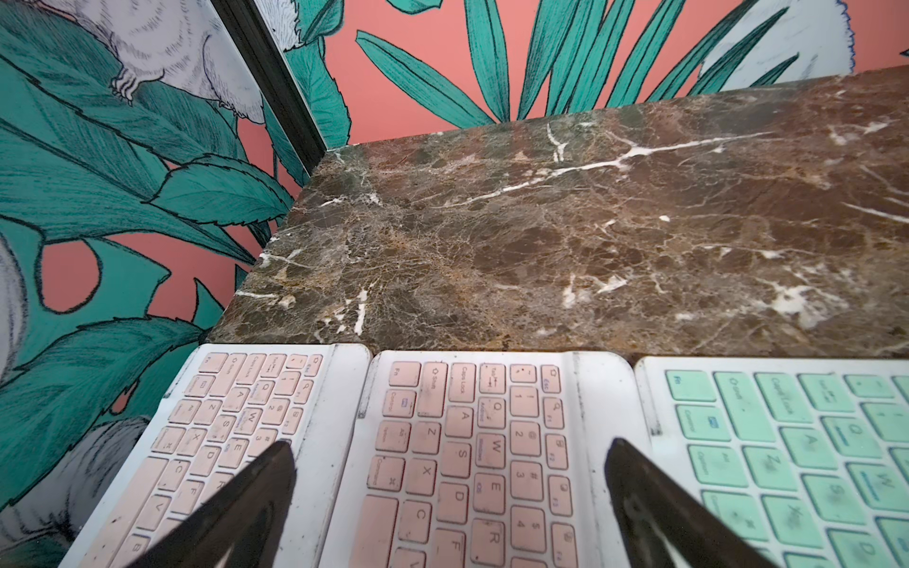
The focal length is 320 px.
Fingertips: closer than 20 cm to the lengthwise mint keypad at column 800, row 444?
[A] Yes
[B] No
[A]
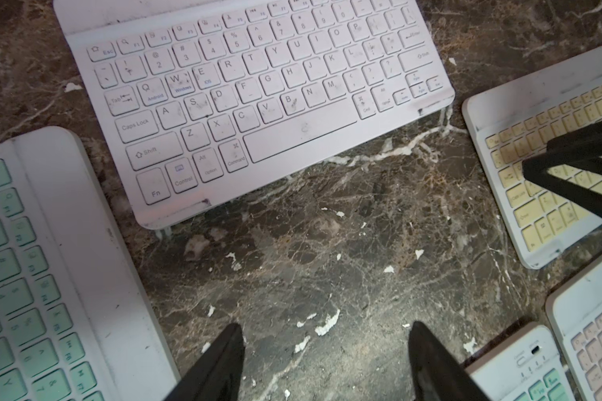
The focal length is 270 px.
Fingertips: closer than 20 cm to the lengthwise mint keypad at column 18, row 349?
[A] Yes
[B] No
[A]
